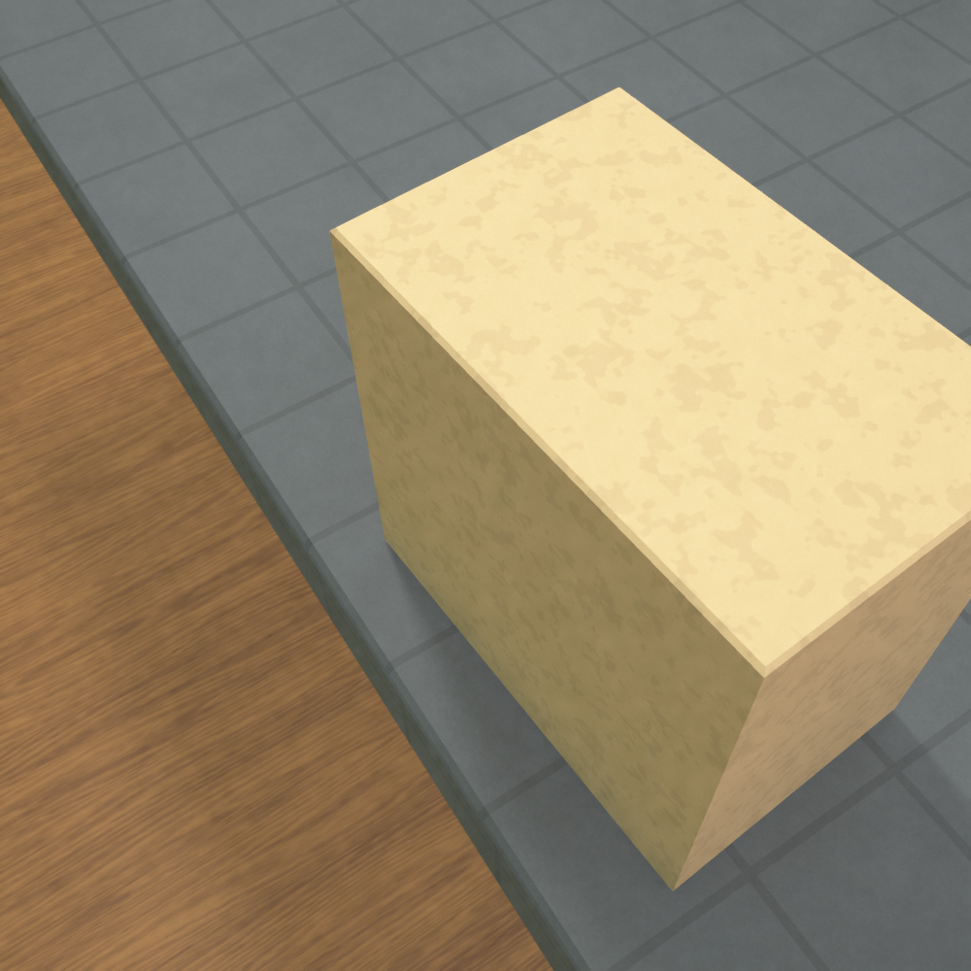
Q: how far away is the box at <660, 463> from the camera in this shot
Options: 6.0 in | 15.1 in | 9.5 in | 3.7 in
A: 6.0 in
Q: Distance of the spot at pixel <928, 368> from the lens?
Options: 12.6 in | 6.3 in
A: 6.3 in
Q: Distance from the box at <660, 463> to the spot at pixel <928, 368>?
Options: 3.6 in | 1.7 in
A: 1.7 in
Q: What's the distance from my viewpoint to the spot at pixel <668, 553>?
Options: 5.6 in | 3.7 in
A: 5.6 in
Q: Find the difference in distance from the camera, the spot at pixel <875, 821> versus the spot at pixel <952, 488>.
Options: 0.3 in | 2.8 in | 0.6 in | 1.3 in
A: 2.8 in
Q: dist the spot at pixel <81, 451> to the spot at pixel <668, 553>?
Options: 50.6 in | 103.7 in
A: 50.6 in
